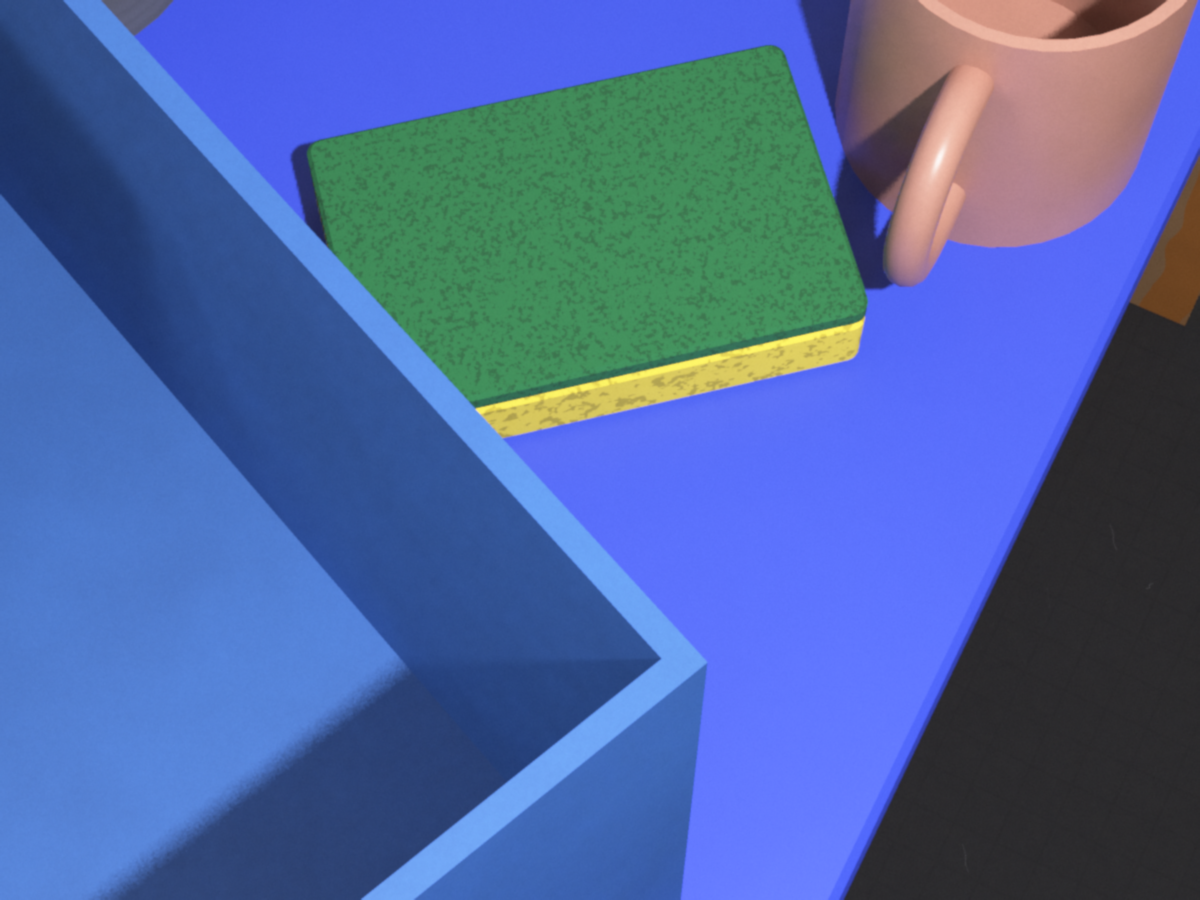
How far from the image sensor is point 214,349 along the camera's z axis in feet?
1.63

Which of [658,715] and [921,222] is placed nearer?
[658,715]

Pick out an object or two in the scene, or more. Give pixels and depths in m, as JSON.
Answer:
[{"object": "sponge", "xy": [602, 239], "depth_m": 0.562}]

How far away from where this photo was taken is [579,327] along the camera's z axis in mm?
552

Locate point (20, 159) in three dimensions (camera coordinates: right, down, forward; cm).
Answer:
(-12.6, -6.3, 54.1)

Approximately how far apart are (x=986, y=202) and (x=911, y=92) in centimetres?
3.8

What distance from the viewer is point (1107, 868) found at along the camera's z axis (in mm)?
1404

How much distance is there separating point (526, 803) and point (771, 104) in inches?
10.32

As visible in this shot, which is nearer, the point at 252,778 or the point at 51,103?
the point at 51,103

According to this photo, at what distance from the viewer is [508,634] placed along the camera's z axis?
0.44 meters

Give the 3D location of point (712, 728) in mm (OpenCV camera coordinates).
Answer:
(24, 60, 539)

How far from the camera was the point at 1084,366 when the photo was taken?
0.58 metres

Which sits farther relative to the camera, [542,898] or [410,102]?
[410,102]

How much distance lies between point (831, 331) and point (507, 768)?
124 mm

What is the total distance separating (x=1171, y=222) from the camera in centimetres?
146.5

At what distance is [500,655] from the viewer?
455mm

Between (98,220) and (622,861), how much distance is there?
18.1cm

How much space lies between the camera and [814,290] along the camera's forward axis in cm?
55.6
